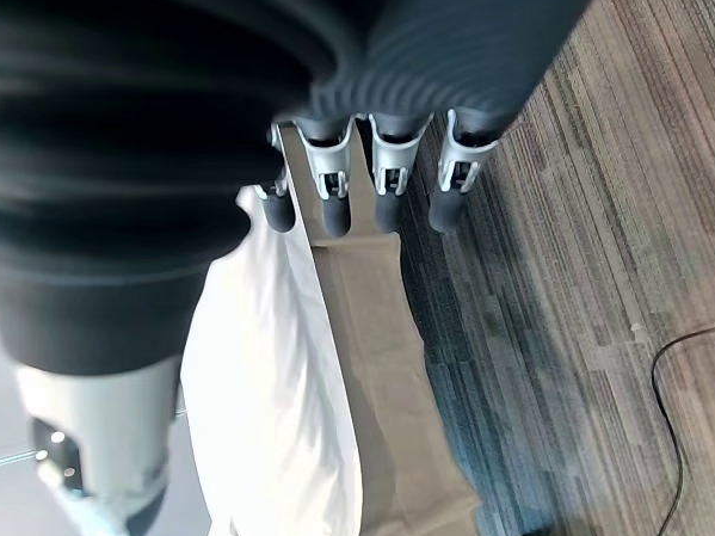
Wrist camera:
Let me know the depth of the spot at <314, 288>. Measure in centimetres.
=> I'd estimate 61.3 cm.
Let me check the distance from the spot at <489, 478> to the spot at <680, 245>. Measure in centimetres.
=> roughly 67.6 cm
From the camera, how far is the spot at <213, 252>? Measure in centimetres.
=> 7.4 cm, roughly.
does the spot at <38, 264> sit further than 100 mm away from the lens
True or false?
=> False.
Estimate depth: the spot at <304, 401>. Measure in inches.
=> Roughly 21.8 in from the viewpoint.
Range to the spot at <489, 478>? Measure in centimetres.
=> It's 94.3 cm away.
